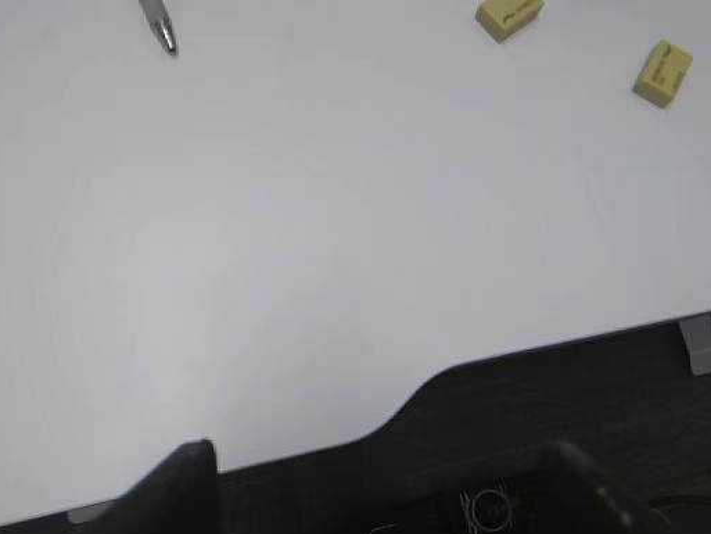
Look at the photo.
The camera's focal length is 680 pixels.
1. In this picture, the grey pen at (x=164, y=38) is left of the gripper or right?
left
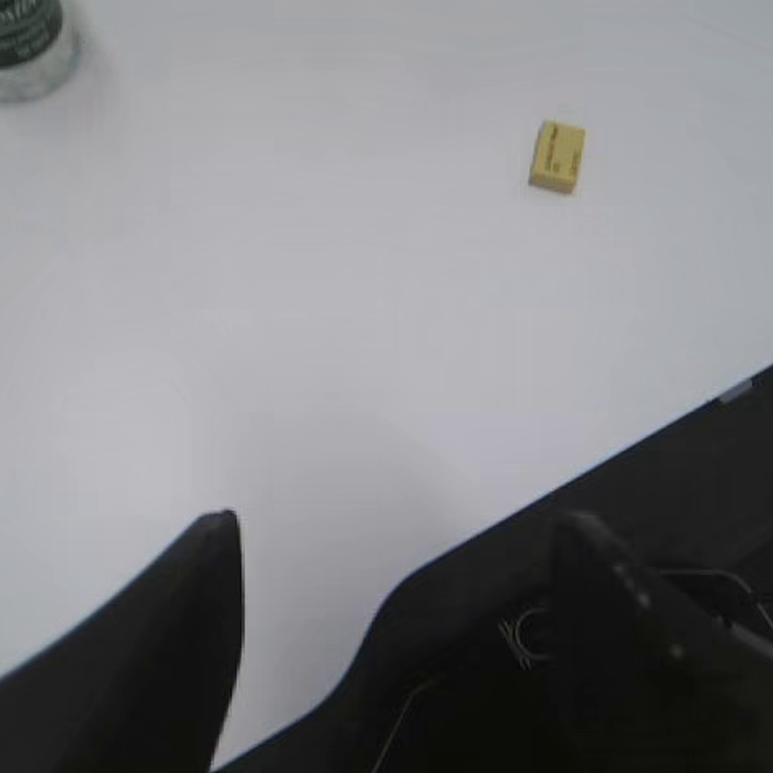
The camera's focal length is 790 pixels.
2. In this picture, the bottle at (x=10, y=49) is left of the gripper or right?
left
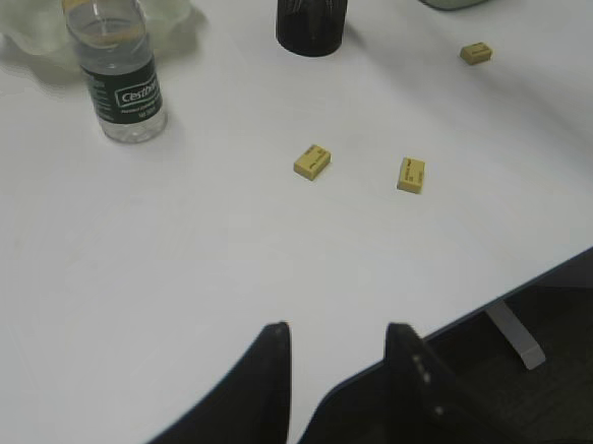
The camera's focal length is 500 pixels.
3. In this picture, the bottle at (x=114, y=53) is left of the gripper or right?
left
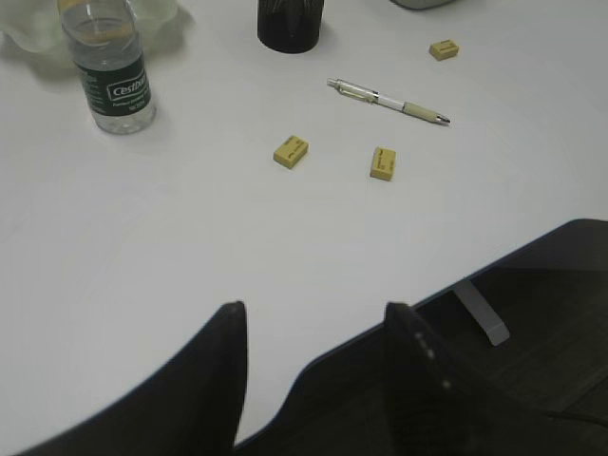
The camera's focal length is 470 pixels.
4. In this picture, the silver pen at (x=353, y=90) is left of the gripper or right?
right
